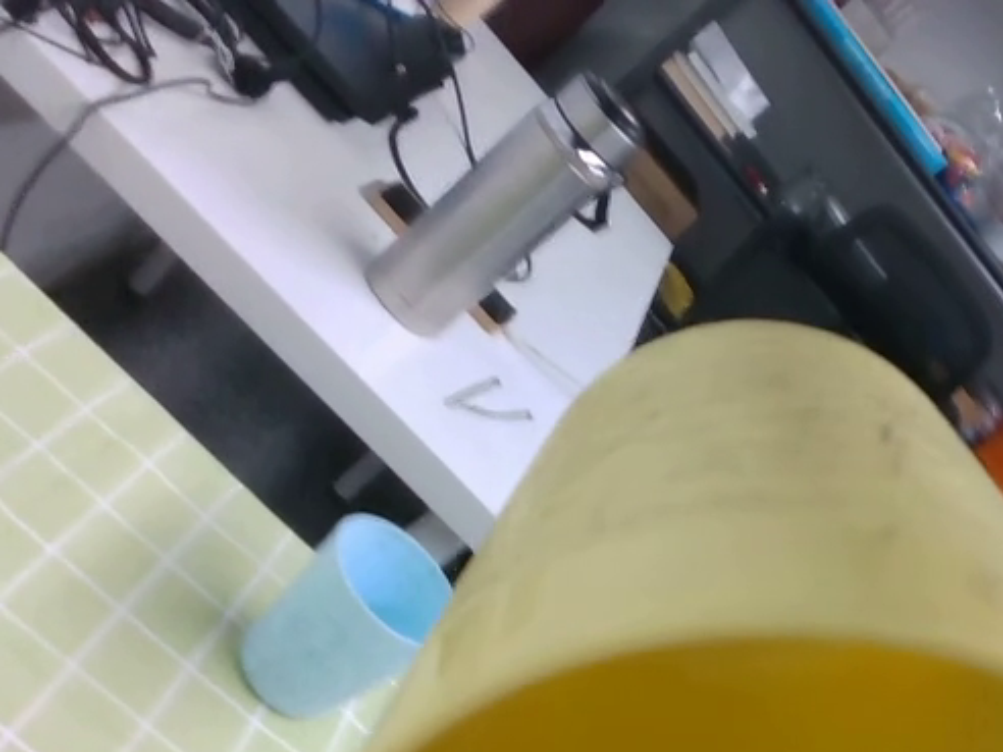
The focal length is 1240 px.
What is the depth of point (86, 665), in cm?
67.1
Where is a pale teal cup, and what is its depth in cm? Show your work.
Pixel: (349, 614)
Endpoints: (275, 709), (418, 542)
Apparent size = sqrt((418 - 275)**2 + (709 - 542)**2) = 220 px
Real size ~ 14.3 cm
Depth = focal length * real size / apparent size = 1240 * 14.3 / 220 = 80.6 cm
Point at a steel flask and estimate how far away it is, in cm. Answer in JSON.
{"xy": [500, 204], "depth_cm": 110.8}
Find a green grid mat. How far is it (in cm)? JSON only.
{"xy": [82, 675], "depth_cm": 66.4}
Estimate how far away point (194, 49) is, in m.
1.18
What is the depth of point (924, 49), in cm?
288.5
